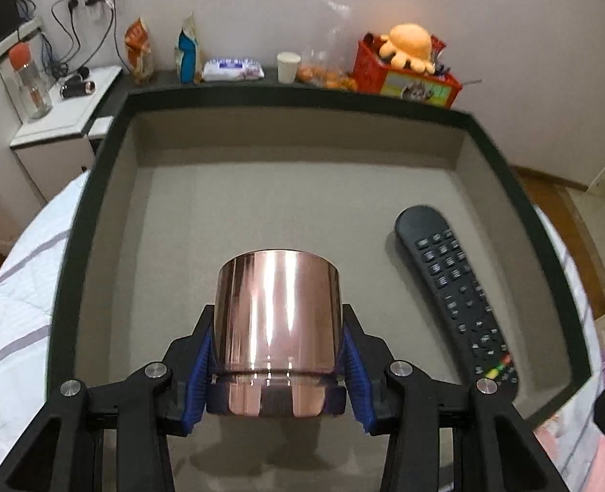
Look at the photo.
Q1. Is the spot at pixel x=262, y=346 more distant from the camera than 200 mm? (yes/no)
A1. no

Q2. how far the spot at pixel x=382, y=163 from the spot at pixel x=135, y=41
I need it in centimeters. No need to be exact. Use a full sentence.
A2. The straight-line distance between the spot at pixel x=382, y=163 and the spot at pixel x=135, y=41 is 87 cm.

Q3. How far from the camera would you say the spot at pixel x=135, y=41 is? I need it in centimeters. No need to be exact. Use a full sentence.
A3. The camera is separated from the spot at pixel x=135, y=41 by 63 cm.

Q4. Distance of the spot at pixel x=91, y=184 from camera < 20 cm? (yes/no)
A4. yes

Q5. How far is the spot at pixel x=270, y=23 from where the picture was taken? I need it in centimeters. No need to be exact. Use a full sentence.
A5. The spot at pixel x=270, y=23 lies at roughly 76 cm from the camera.

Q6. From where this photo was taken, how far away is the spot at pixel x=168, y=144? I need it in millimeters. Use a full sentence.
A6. Relative to the camera, the spot at pixel x=168, y=144 sits at a depth of 193 mm.

